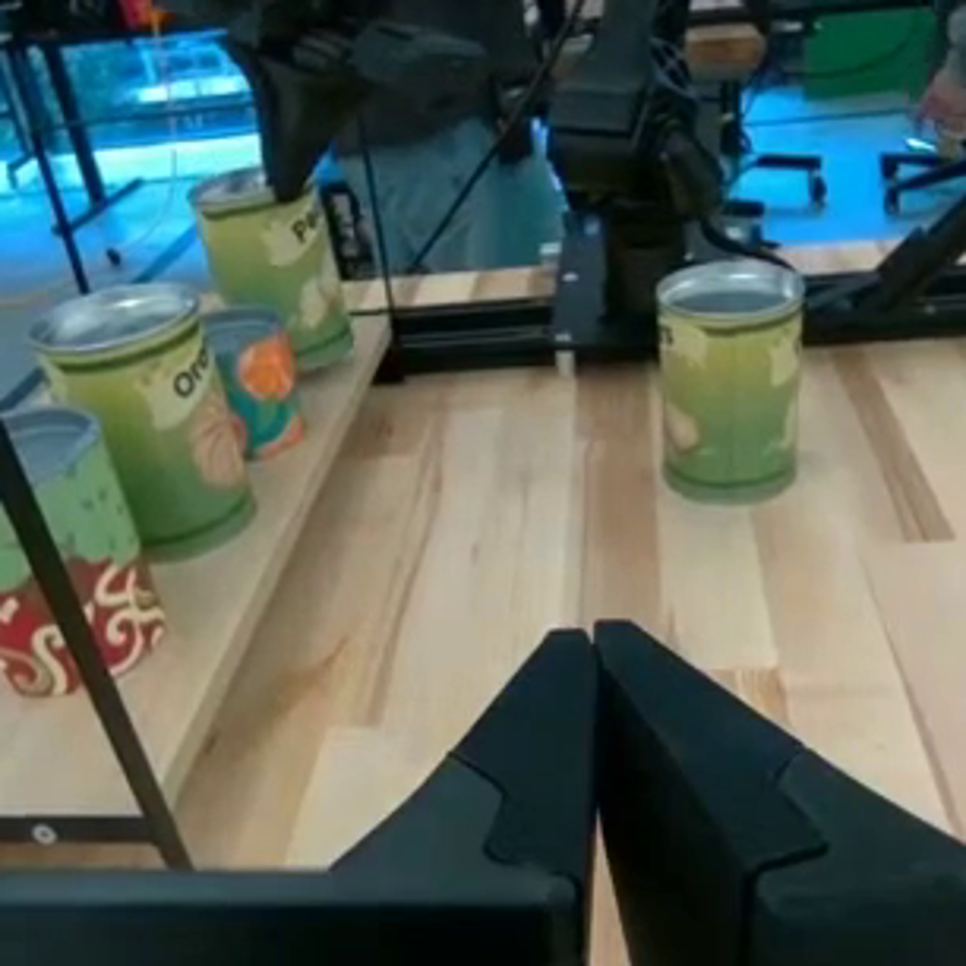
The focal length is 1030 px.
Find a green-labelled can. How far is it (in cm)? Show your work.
Location: (727, 304)
Edges: (729, 263), (729, 500)
Apparent size = 500 - 263 = 237 px
Actual size: about 11.4 cm
Distance from the camera = focal length * actual size / apparent size = 1030 * 11.4 / 237 = 49.5 cm
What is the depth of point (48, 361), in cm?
38.9
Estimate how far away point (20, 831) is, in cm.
31.9
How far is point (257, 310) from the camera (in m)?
0.505
